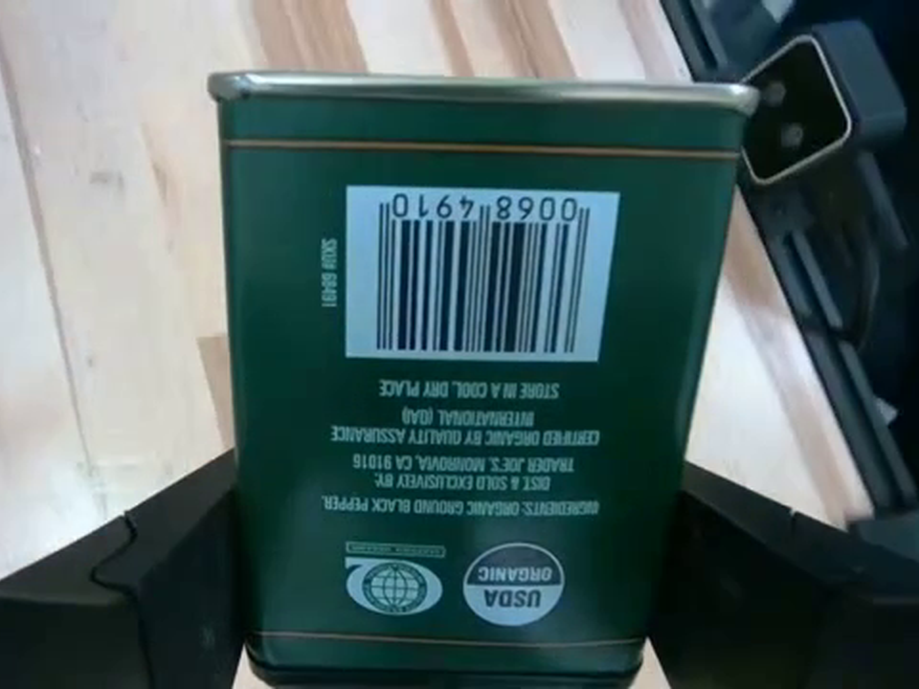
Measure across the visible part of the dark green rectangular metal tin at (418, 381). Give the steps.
Physical size ≈ 5.4 cm
Opposite edges: (234, 376), (695, 389)
Size in pixels = sqrt((695 - 234)^2 + (389 - 376)^2) = 461 px
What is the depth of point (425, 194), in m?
0.064
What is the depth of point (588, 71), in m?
0.264
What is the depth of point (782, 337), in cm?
25.2
